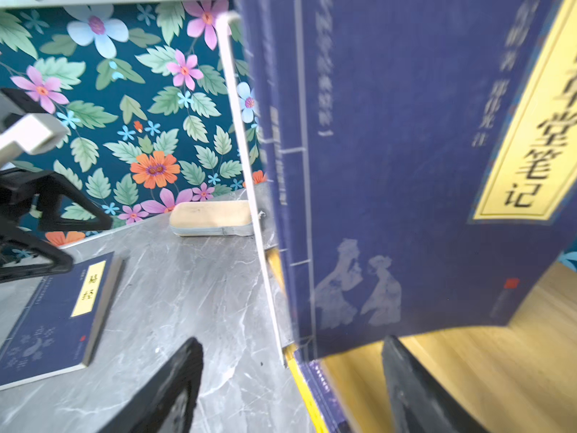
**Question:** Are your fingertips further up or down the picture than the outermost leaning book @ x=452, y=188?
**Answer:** down

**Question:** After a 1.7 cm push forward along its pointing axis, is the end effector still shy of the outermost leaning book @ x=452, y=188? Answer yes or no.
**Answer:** yes

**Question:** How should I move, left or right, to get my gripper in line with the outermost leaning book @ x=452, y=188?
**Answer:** right

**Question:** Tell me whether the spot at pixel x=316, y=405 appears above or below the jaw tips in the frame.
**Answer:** below

